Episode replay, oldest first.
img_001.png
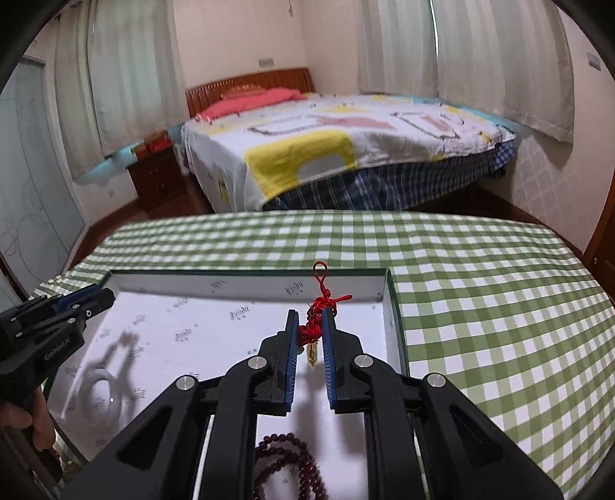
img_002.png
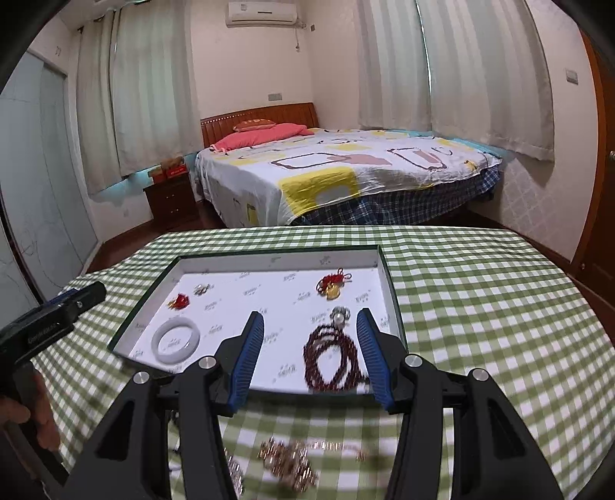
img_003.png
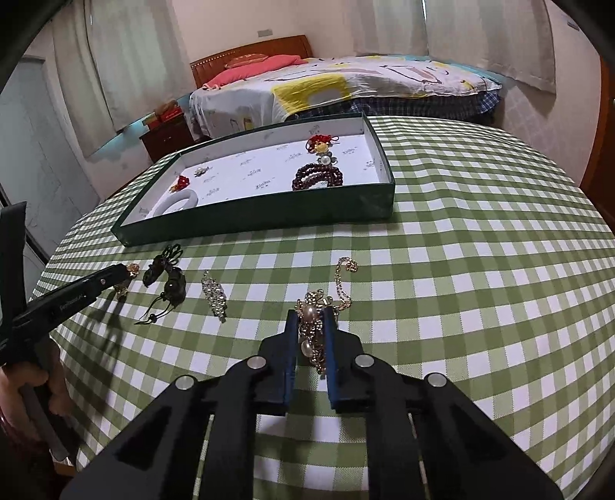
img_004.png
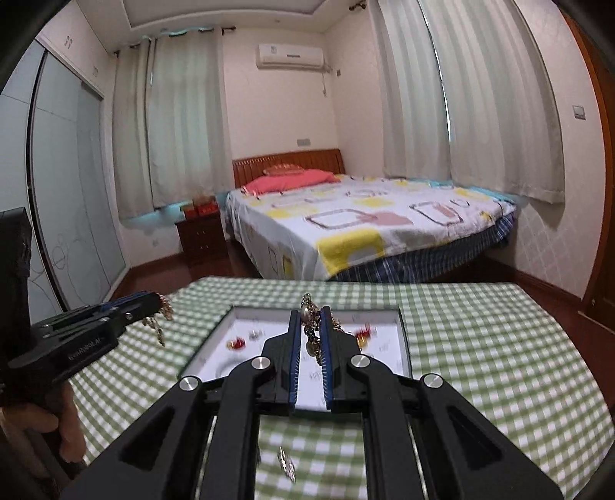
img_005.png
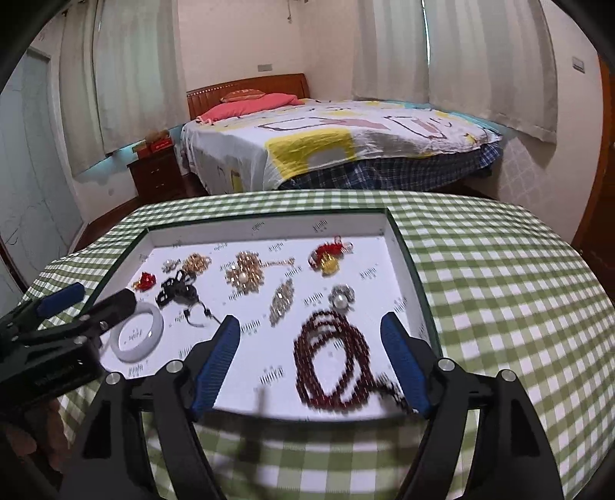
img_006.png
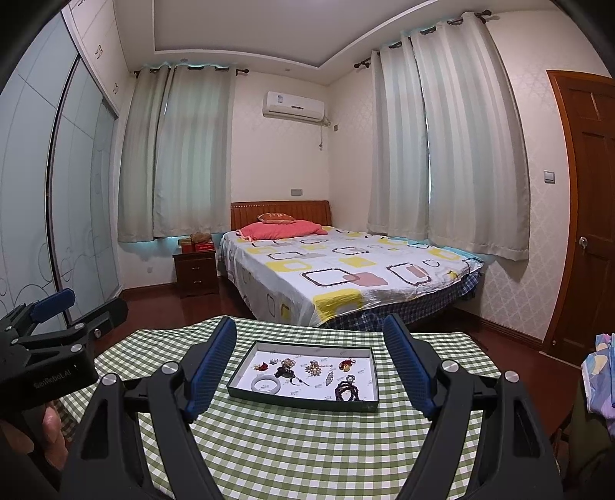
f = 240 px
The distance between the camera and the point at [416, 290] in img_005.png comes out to 16.4 cm.
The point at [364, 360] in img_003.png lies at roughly 7.7 cm from the camera.
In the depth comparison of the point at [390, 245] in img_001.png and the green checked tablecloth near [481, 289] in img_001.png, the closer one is the green checked tablecloth near [481, 289] in img_001.png.
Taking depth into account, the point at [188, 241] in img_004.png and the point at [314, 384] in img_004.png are 215.0 cm apart.
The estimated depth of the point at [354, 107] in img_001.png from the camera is 85.5 cm.
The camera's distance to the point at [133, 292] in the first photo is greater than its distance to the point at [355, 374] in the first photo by 16.5 cm.
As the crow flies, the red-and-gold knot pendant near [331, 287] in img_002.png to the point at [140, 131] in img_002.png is 245.9 cm.
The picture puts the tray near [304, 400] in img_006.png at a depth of 41.5 cm.
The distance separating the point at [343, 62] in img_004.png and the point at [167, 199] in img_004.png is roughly 262.6 cm.
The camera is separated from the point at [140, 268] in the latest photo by 222.1 cm.
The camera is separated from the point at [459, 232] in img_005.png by 26.8 cm.
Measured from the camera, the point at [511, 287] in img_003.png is 12.3 cm away.
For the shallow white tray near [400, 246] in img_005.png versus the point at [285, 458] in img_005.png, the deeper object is the shallow white tray near [400, 246] in img_005.png.
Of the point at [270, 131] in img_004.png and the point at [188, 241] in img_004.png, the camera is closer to the point at [188, 241] in img_004.png.
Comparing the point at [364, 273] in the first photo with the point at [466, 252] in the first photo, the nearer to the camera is the point at [364, 273] in the first photo.
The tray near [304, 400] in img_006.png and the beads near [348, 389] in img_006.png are 11.9 cm apart.
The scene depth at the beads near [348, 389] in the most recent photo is 47.8 cm.
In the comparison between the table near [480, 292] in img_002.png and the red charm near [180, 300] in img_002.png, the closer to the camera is the table.
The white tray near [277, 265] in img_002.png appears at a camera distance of 34.6 cm.
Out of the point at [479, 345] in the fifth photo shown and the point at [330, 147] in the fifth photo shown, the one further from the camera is the point at [330, 147] in the fifth photo shown.
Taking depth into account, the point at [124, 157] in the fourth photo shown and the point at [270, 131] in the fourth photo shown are 169.6 cm apart.
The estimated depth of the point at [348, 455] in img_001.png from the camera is 10.5 cm.
